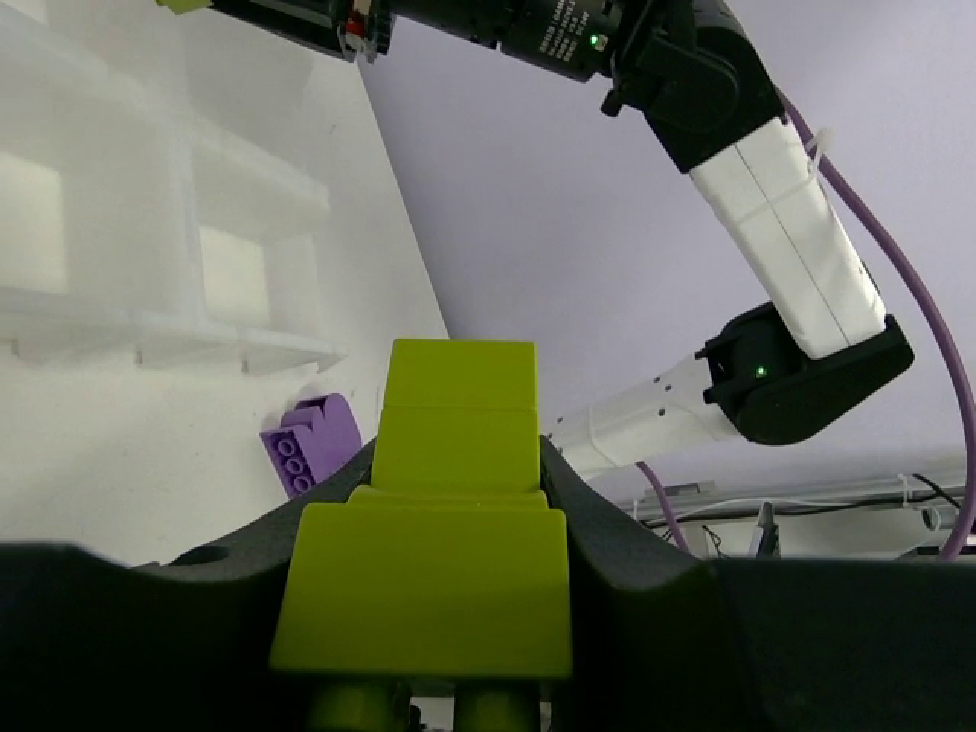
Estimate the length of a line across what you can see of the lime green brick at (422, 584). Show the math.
Real size ≈ 2.2 cm
Endpoints: (420, 676), (425, 510)
Size in pixels = sqrt((425 - 420)^2 + (676 - 510)^2) = 166 px
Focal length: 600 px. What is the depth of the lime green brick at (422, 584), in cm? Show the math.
Distance from the camera = focal length * real size / size in pixels = 600 * 2.2 / 166 = 8.0 cm
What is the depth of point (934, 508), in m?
0.771
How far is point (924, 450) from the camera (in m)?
0.792
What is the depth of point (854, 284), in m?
0.366
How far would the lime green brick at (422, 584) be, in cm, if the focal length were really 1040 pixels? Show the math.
Distance from the camera = focal length * real size / size in pixels = 1040 * 2.2 / 166 = 13.8 cm
